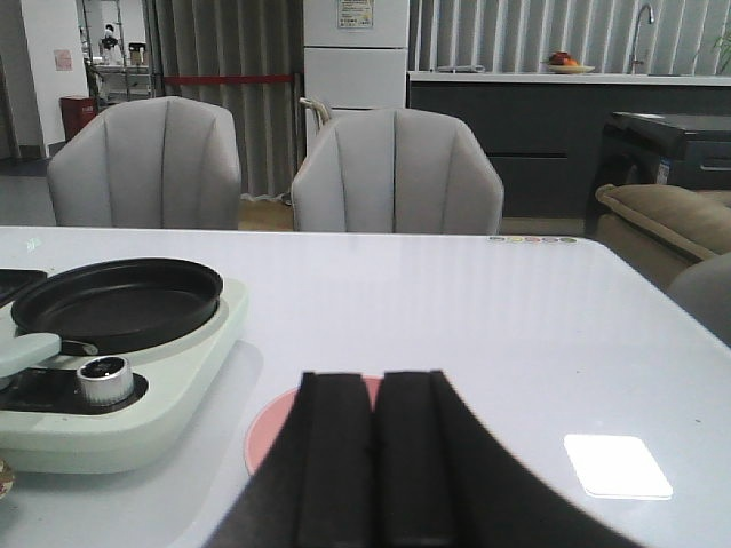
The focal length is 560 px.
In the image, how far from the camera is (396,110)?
1.385 meters

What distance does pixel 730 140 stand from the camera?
162.7 cm

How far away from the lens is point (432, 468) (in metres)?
0.089

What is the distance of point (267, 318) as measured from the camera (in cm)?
62.9

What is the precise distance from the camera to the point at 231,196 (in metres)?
1.351

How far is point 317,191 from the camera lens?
1.277 meters

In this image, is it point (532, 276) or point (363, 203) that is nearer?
point (532, 276)

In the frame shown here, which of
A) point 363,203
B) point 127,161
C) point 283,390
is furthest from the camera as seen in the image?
point 127,161

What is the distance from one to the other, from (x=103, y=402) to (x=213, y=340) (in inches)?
4.10

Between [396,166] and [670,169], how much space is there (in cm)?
88.1

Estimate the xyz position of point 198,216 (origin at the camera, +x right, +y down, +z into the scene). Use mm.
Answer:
(-430, -148, 1449)

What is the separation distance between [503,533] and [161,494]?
36.4 centimetres

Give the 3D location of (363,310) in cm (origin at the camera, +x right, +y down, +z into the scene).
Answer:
(-0.3, 4.2, 65.2)

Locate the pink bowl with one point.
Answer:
(275, 430)

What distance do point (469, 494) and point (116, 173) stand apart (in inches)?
61.17

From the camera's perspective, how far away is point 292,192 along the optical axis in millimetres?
1255

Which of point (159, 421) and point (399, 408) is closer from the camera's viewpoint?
point (399, 408)

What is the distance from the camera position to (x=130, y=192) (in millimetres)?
1473
